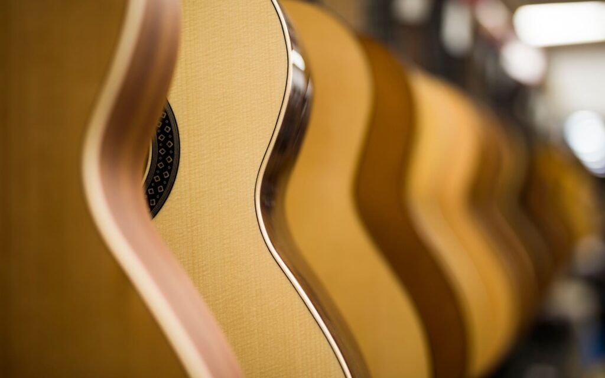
farther from viewpoint the spot at pixel (55, 236) vs the acoustic guitar seen at (399, 217) = the acoustic guitar seen at (399, 217)
depth of the spot at pixel (11, 105) = 82.0 centimetres
true distance the spot at pixel (158, 16) to the acoustic guitar seen at (399, 217) = 58.2 centimetres
camera-to-spot at pixel (123, 191) distance = 83.6 centimetres
the spot at pixel (158, 16) observed depth = 83.2 centimetres
the spot at pixel (55, 236) to the spot at pixel (123, 191) straight line = 6.3 centimetres
